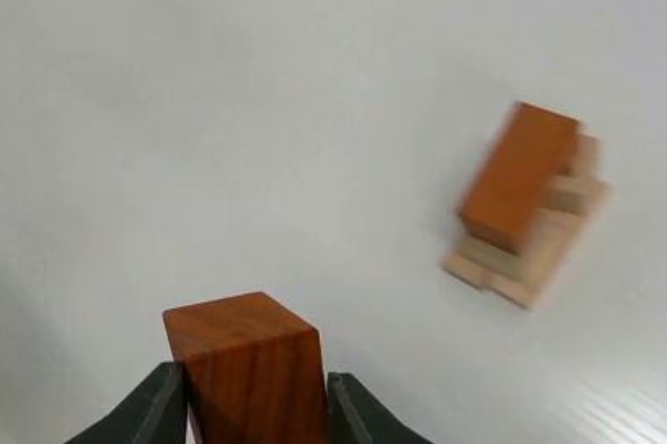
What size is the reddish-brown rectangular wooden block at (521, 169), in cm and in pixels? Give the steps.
True span ≈ 6.3 cm
Endpoints: (483, 241), (552, 113)
Apparent span = √((552 - 483)² + (241 - 113)²) = 145 px
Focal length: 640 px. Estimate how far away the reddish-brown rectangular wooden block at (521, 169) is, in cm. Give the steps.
Distance = focal length · true span / apparent span = 640 · 6.3 / 145 = 27.8 cm
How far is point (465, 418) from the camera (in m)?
0.34
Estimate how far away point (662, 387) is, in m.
0.30
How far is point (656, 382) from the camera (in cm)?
30.5
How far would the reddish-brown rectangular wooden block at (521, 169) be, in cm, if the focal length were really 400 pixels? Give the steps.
Distance = focal length · true span / apparent span = 400 · 6.3 / 145 = 17.4 cm
